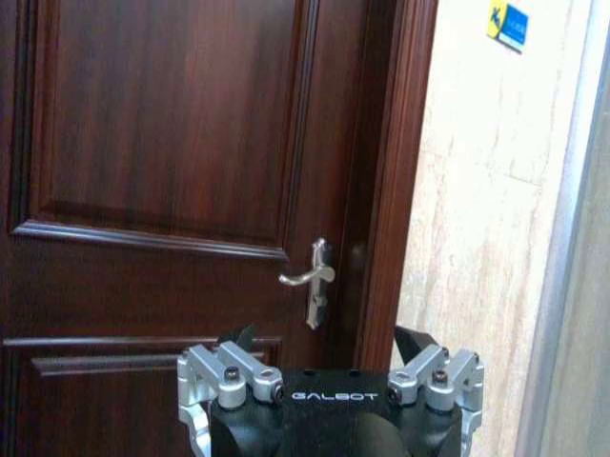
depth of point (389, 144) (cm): 58.9
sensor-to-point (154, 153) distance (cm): 54.2
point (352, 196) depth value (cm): 66.2
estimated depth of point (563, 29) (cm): 76.1
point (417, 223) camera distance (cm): 64.0
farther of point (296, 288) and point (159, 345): point (296, 288)
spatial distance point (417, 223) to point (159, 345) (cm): 53.2
